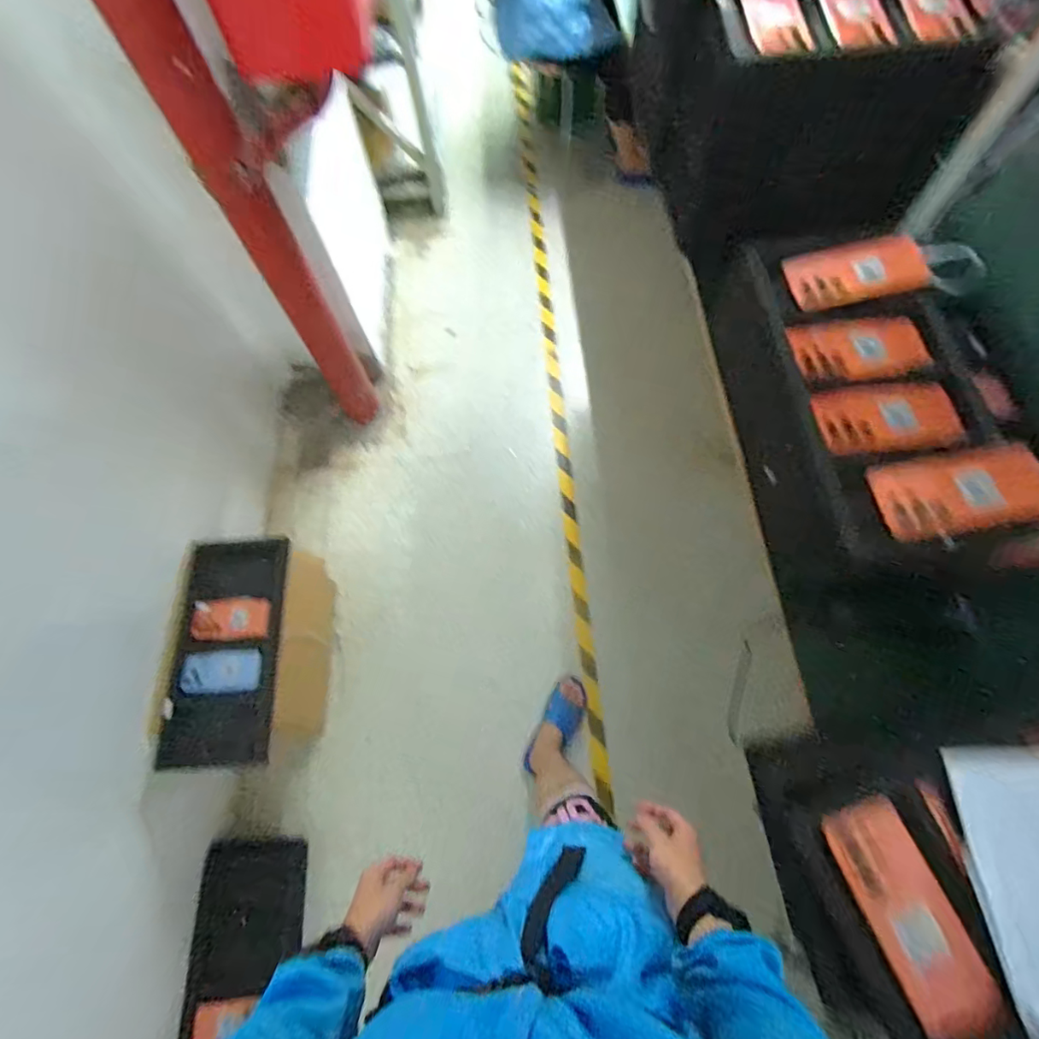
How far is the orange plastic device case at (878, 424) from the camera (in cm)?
67.9
